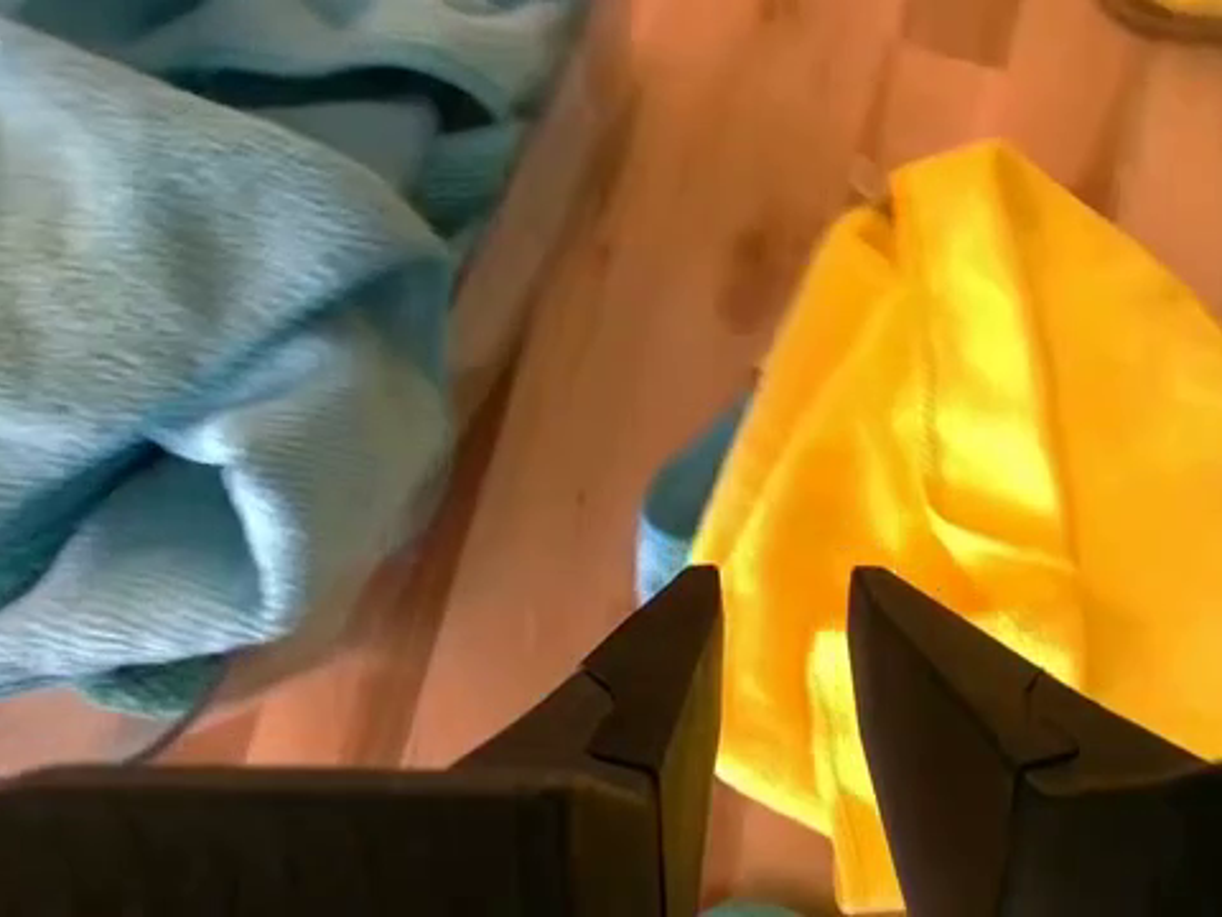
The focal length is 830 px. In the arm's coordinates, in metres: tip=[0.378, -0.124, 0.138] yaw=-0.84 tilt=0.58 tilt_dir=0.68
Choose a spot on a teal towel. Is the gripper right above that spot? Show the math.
Teal towel: at (199, 169)
Spot straight below the gripper: (746, 634)
Gap right in the image ≈ -0.091 m
Gap up in the image ≈ 0.068 m
Image right, in the arm's axes = (cos(yaw), sin(yaw)) = (cos(-0.84), sin(-0.84)) = (0.667, -0.745)
Image up, in the arm's axes = (-sin(yaw), cos(yaw)) = (0.745, 0.667)
Move = gap right × image right + gap up × image up = -0.091 × (0.667, -0.745) + 0.068 × (0.745, 0.667) = (-0.010, 0.113) m
Goal = tip + move = (0.378, -0.124) + (-0.010, 0.113) = (0.368, -0.011) m
Distance to move = √((-0.010)² + 0.113²) = 0.113 m
Lined up (within 0.02 m)? 0.113 ≥ 0.02, so no
